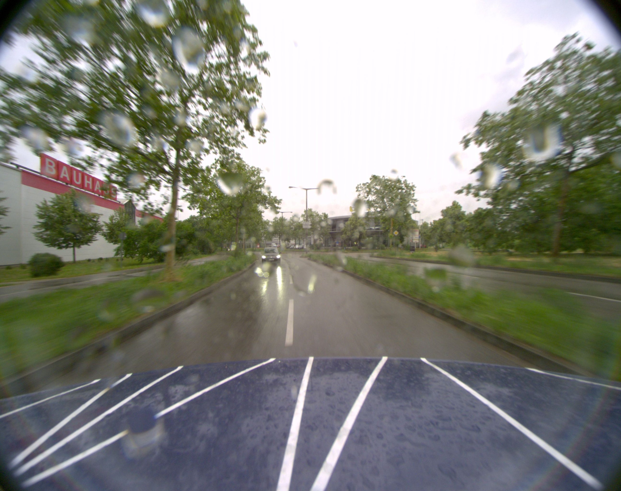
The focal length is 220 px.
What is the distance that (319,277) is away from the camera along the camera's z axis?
11383 mm

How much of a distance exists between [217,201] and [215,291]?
53.7 feet

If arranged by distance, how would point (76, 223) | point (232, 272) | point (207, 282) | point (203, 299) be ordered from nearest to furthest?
point (203, 299) < point (207, 282) < point (232, 272) < point (76, 223)

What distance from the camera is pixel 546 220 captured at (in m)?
21.4

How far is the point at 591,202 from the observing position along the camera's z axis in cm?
1791

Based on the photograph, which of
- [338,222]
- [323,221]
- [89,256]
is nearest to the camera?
[89,256]

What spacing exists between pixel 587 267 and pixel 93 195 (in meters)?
47.5

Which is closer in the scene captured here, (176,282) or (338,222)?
(176,282)

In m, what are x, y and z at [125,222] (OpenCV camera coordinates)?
(-24.30, -3.36, 28.47)

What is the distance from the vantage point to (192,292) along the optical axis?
7641 mm

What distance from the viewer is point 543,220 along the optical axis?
22.2 meters

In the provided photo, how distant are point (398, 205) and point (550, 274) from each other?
18.4 m

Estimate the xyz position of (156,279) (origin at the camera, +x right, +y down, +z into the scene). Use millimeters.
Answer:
(-6587, 1321, 9236)

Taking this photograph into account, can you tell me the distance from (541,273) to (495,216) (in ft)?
51.0

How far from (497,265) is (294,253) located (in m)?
36.2

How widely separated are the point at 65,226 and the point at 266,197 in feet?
61.0

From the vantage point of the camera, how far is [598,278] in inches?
314

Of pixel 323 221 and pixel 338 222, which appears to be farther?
pixel 338 222

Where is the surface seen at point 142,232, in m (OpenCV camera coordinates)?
(-15.68, -1.39, 20.20)

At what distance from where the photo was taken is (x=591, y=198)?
18121mm

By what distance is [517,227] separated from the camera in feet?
68.0

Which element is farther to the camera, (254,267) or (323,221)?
(323,221)

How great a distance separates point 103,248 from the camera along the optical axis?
31928mm
